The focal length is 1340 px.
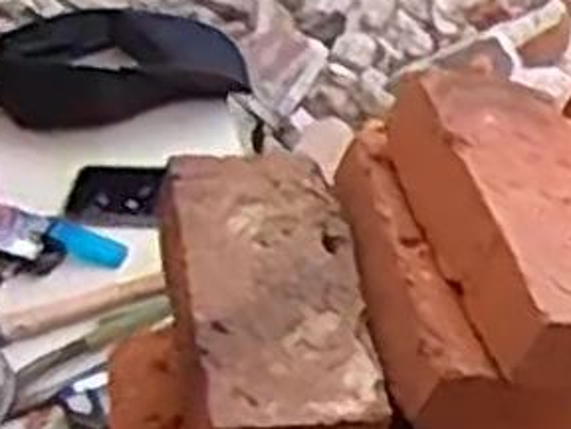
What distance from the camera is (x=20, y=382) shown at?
0.97 m

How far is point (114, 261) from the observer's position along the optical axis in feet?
3.60

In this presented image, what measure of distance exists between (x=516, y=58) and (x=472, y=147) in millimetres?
841

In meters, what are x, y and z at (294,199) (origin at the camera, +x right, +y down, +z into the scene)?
(0.004, -0.006, 0.605)

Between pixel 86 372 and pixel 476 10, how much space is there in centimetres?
69.6

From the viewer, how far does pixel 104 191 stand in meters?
1.16

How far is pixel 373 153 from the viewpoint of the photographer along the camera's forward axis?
0.63m

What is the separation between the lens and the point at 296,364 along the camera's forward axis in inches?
21.35

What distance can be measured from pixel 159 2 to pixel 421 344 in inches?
41.90

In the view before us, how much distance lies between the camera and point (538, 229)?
1.797ft

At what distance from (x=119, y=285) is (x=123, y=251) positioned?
0.04m

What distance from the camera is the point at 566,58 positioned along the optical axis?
1.43m

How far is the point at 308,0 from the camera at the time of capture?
1494 millimetres

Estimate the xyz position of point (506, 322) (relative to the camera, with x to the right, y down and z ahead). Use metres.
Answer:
(0.086, 0.042, 0.518)

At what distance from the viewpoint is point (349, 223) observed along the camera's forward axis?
0.60m

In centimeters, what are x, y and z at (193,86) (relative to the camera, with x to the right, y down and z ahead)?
(-8.3, -11.7, 126.3)
